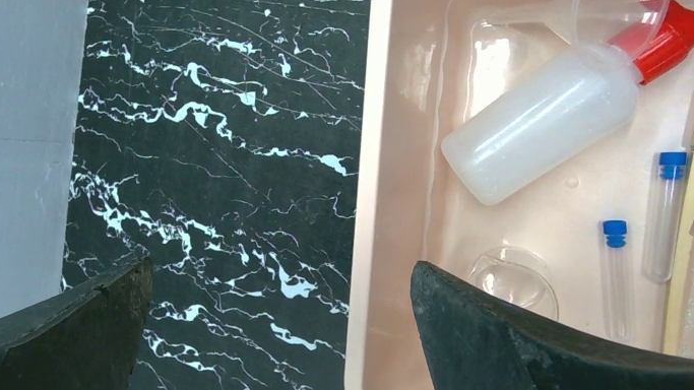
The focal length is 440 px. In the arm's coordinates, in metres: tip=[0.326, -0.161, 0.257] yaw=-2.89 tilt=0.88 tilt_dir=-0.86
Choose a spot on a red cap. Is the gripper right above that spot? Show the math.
Red cap: pixel (679, 37)
Going straight down, the gripper lands at: (367, 229)
Offset right in the picture ≈ 0.144 m
Offset up in the picture ≈ 0.105 m
Picture right, in the arm's axes = (cos(yaw), sin(yaw)) = (cos(-2.89), sin(-2.89)) = (-0.969, -0.249)
Picture up, in the arm's axes = (-sin(yaw), cos(yaw)) = (0.249, -0.969)
Move = offset right × picture right + offset up × picture up = 0.144 × (-0.969, -0.249) + 0.105 × (0.249, -0.969) = (-0.113, -0.138) m
New position = tip + move = (0.326, -0.161) + (-0.113, -0.138) = (0.213, -0.299) m
Length of the move = √((-0.113)² + (-0.138)²) = 0.178 m
Lined up (within 0.02 m)? 0.178 ≥ 0.02, so no
